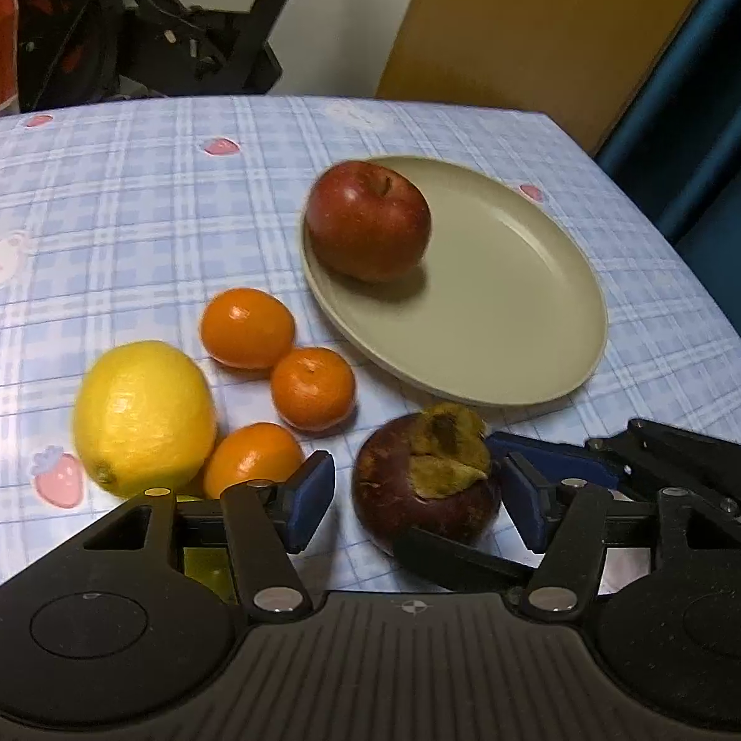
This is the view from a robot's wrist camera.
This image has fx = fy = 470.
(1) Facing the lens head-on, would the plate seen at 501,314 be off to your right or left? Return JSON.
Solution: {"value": "left"}
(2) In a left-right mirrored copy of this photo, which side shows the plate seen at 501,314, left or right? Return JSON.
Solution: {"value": "left"}
